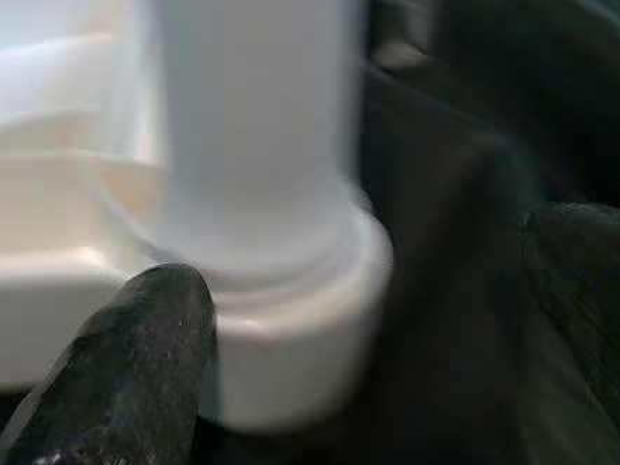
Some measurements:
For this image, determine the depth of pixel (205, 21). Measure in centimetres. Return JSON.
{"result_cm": 8.1}

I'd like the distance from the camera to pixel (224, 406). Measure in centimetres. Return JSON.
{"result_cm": 11.5}

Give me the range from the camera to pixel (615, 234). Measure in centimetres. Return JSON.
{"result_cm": 8.3}

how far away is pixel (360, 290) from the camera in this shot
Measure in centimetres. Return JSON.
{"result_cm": 11.7}

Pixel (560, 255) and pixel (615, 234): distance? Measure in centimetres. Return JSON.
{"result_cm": 0.9}

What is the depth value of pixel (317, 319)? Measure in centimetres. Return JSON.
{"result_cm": 11.0}

